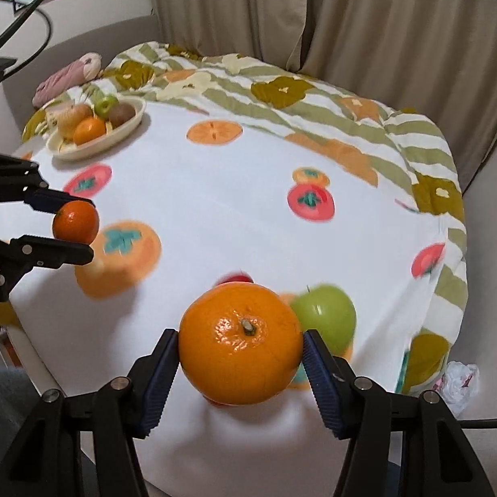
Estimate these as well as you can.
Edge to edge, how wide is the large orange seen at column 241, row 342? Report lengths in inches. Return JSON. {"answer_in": 2.1}
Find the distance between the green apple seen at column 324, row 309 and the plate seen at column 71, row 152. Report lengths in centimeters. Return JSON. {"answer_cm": 37.8}
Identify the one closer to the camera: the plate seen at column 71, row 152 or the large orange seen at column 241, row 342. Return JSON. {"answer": "large orange"}
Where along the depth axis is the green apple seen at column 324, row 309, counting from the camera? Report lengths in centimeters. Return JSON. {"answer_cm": 15.5}
